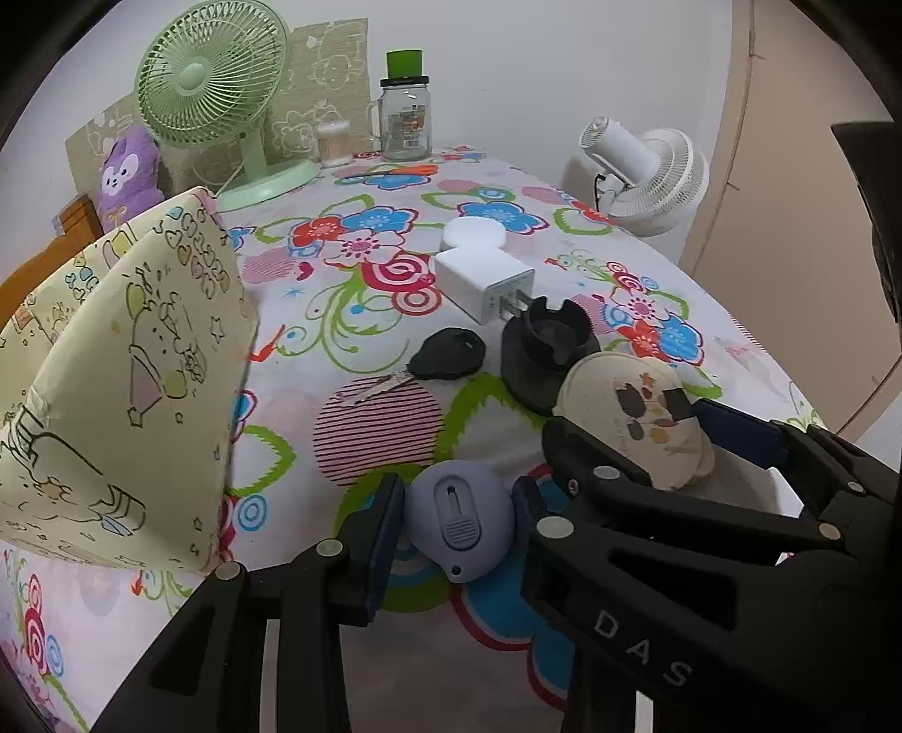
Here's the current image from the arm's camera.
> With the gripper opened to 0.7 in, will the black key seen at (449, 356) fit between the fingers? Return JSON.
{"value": false}
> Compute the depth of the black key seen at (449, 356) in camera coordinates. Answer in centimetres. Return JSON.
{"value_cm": 16.7}
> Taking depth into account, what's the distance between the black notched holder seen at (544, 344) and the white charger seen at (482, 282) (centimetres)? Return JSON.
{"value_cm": 4.7}
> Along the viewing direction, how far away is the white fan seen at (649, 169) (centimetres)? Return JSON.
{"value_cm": 51.0}
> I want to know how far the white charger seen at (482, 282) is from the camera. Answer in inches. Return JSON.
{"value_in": 6.8}
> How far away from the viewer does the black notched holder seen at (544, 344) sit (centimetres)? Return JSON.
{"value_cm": 15.7}
